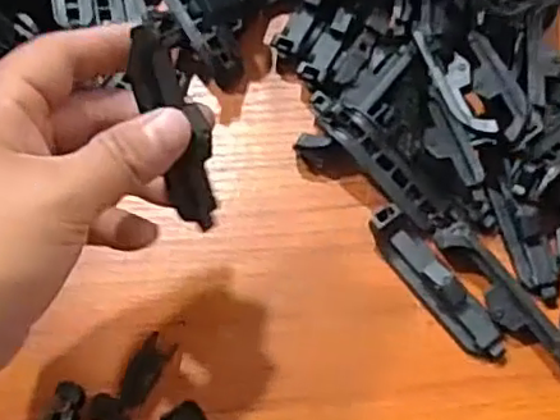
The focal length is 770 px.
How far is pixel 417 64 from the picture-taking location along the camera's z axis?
351 millimetres

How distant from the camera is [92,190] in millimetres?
226

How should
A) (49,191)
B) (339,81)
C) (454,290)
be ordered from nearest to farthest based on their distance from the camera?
(49,191)
(454,290)
(339,81)

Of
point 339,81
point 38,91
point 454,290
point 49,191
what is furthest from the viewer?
point 339,81

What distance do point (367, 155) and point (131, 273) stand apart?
11.6cm

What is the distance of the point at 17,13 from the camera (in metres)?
0.375

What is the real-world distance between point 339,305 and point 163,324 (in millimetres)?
76

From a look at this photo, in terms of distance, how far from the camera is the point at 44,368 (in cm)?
31.9

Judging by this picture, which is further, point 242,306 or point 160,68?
point 242,306

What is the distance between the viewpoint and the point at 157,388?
0.315m

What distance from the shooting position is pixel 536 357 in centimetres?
31.8

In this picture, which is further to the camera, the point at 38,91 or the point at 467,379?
the point at 467,379

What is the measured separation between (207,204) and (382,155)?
0.327 feet

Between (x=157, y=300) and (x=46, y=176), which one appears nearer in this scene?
(x=46, y=176)

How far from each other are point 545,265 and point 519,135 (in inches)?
2.22

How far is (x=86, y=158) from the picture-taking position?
22.7 cm

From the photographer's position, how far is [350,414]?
1.029 ft

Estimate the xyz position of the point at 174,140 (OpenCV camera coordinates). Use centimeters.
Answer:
(-3.4, -2.2, 24.4)

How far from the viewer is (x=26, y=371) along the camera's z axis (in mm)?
316

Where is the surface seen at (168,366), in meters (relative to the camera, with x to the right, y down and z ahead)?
(-0.046, 0.065, 0.319)

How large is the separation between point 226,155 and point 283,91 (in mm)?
45

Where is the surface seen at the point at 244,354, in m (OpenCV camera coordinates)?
(-0.015, 0.060, 0.323)

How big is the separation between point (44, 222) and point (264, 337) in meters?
0.137
